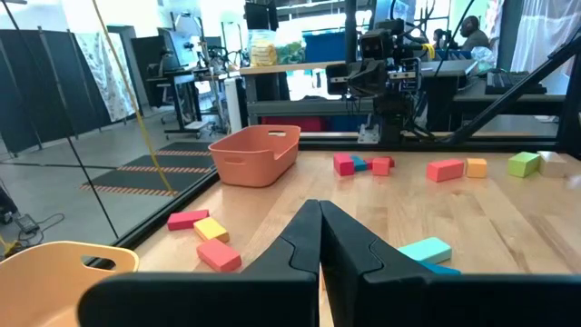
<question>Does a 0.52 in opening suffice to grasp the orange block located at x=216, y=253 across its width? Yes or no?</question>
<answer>no</answer>
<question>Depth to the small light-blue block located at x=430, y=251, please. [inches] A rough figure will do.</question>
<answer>13 in</answer>
